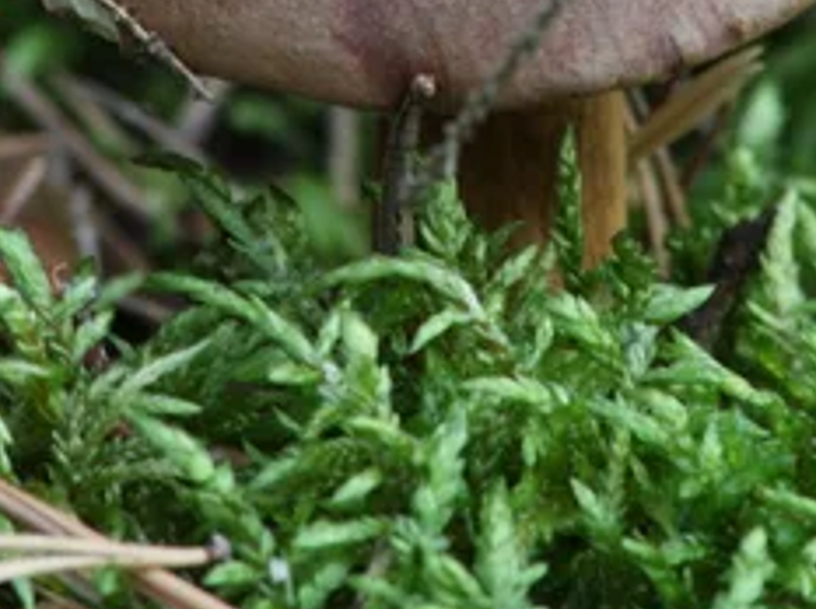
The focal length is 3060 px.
I'm trying to tell which is farther from the camera, the surface at (222, 26) or the mushroom stem at (534, 169). Return JSON. -> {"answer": "mushroom stem at (534, 169)"}
depth of the surface at (747, 530)
(Unit: centimeters) No need to be exact. Return JSON. -> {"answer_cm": 26}
Camera-to-surface at (565, 29) range? (Unit: centimeters) No need to be exact. Return JSON. -> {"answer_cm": 25}
What's the depth of the surface at (323, 376) in this frame? (Unit: centimeters) No need to be exact. Return JSON. -> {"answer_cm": 26}
Distance, the surface at (222, 26) to the mushroom stem at (534, 169)? (Unit: centimeters) No need to be exact. Return JSON. -> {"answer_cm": 5}
